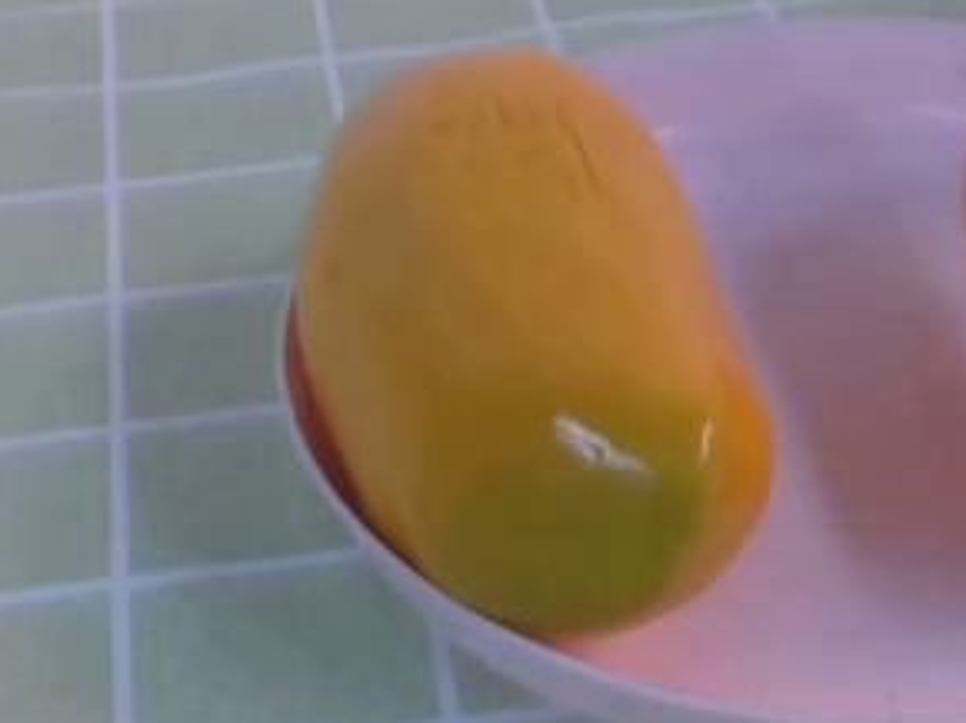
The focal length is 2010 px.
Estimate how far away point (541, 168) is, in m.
0.298
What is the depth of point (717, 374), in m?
0.276
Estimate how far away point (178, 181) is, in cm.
41.3
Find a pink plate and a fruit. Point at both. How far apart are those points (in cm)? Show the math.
Pink plate: pixel (924, 614), depth: about 29.9 cm
Fruit: pixel (534, 388), depth: about 26.8 cm
Difference in the image plane: about 6.8 cm
Depth difference = 29.9 - 26.8 = 3.1 cm
Total distance = sqrt(difference in the image plane^2 + depth difference^2) = sqrt(6.8^2 + 3.1^2) = 7.5 cm
